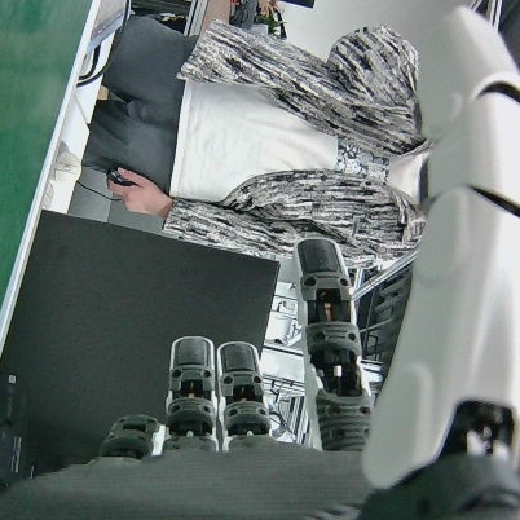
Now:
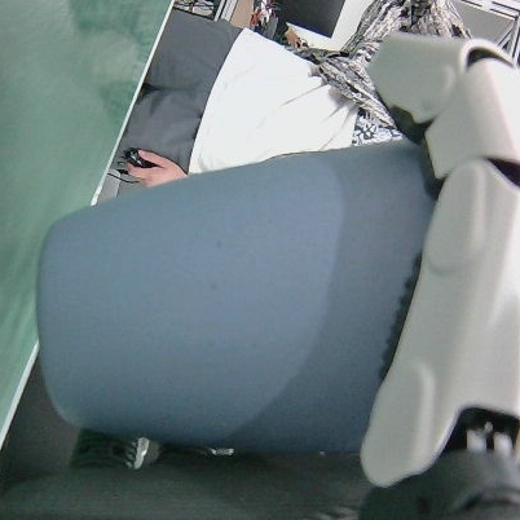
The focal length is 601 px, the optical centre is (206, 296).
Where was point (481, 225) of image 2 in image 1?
moved
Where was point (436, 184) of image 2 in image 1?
on the gripper
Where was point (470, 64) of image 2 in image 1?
on the gripper
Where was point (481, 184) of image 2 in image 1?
moved
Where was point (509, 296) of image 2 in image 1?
moved
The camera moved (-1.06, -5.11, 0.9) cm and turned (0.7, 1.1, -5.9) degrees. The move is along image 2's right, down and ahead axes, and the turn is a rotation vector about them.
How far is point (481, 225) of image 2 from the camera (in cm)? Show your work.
In image 1: it moved, so can't triangulate
Depth: about 8.3 cm
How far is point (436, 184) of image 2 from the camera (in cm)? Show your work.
In image 1: it moves with the camera, so can't triangulate
Depth: about 9.7 cm
